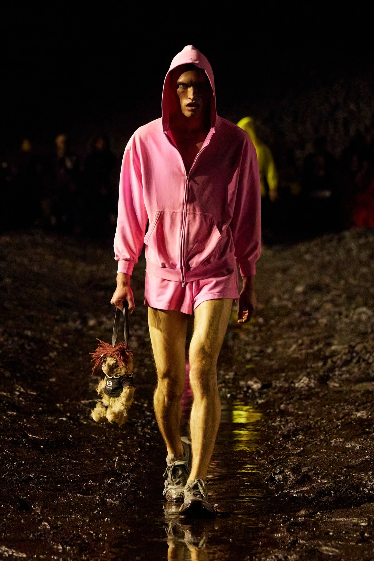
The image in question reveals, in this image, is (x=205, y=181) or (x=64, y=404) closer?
(x=205, y=181)

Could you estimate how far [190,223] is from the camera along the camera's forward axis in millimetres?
7937

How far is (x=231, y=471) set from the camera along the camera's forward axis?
9383mm

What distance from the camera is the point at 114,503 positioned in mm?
8102

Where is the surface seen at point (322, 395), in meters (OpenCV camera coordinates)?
(1.10, 0.94, 12.88)

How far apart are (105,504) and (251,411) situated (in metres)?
4.55

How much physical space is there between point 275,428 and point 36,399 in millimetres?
2152

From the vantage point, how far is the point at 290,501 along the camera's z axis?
816 cm

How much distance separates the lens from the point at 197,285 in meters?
8.05

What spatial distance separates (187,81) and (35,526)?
2.39 meters

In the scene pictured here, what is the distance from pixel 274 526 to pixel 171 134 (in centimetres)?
215

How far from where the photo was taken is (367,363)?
1435cm

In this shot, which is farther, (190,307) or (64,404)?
(64,404)

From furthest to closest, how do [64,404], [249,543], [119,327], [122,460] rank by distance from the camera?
[119,327]
[64,404]
[122,460]
[249,543]

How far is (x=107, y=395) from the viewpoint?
8.19 m

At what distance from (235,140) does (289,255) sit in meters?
22.4

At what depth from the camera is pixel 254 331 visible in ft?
61.9

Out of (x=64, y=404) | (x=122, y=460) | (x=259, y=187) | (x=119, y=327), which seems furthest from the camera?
(x=119, y=327)

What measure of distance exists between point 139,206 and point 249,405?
15.9 feet

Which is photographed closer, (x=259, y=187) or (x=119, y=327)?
(x=259, y=187)

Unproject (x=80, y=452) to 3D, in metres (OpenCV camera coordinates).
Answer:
(-0.68, 1.09, 10.05)

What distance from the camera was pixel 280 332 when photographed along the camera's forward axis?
61.1 feet

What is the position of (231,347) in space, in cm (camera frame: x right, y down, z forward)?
(48, 73, 1731)
